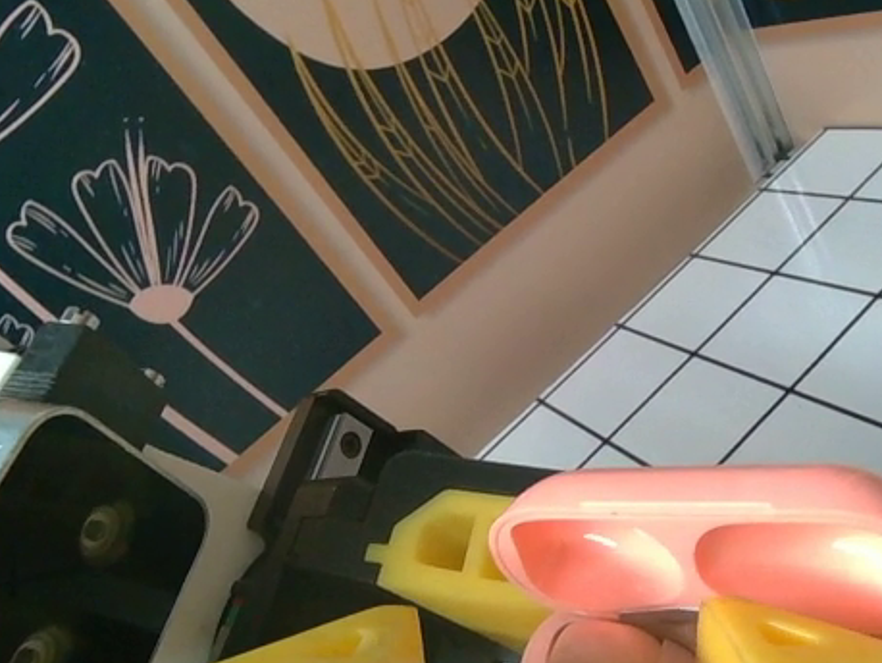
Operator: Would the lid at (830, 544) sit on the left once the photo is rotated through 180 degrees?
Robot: Yes
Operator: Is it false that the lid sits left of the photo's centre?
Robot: Yes
